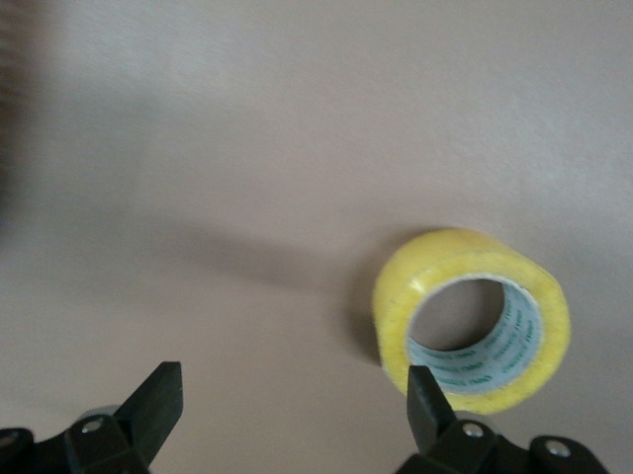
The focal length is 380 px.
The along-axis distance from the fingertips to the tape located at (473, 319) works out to 10.1 cm.
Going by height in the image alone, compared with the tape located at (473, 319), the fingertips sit lower.
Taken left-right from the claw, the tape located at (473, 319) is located 11.7 cm to the right.
